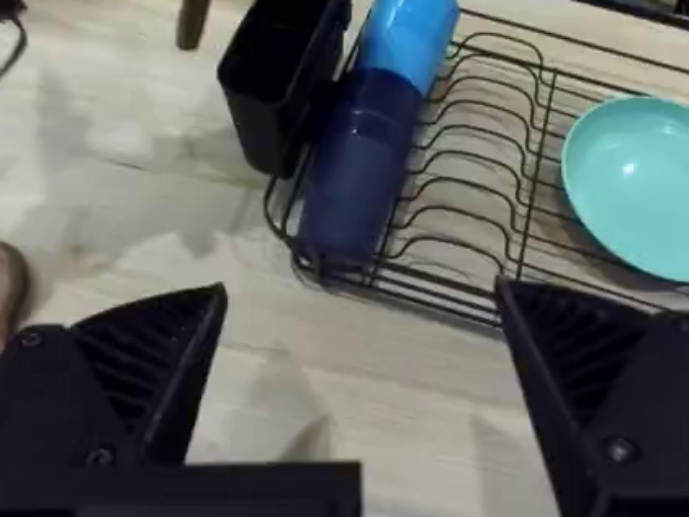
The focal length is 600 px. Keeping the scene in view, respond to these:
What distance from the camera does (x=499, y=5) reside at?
610 millimetres

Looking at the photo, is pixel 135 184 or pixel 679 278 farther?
pixel 135 184

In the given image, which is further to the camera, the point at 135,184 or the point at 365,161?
the point at 135,184

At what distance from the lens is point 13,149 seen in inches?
20.05

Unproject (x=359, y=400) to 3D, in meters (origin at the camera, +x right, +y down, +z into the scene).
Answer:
(0.011, 0.103, 0.439)

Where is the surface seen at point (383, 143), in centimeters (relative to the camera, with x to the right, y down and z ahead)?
(2.8, -8.3, 42.8)

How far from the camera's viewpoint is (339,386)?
0.442m

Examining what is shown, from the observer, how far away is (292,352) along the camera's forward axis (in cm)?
45.0

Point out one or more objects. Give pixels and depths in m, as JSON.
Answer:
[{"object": "blue cup", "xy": [398, 28], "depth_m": 0.470}, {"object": "teal plate", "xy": [668, 187], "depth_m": 0.508}, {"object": "dark blue bottle", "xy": [354, 169], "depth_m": 0.420}]

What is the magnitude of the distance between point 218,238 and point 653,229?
357 mm

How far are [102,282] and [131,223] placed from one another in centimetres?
5.4

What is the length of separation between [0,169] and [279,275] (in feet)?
0.828

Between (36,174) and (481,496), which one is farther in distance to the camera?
(36,174)

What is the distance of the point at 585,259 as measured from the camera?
1.612 ft

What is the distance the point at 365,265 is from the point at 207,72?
0.260 metres

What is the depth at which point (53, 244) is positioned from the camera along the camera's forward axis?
18.73 inches

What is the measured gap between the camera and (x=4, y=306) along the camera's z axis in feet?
1.425

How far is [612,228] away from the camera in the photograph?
1.599 ft
